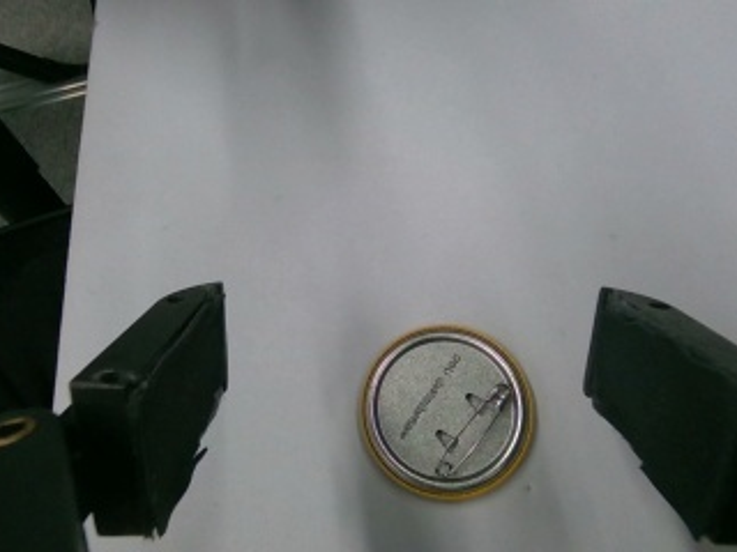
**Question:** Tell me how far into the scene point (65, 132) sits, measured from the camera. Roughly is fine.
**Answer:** 112 cm

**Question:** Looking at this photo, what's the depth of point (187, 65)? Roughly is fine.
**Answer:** 20 cm

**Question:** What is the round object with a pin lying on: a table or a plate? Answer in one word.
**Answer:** Table

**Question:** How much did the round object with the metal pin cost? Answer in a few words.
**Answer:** Can't tell from the photo.

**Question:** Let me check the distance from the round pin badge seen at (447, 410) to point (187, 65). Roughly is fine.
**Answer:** 17 cm

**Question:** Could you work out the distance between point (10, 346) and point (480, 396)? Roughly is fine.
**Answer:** 27 cm

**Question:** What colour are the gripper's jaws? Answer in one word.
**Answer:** Black

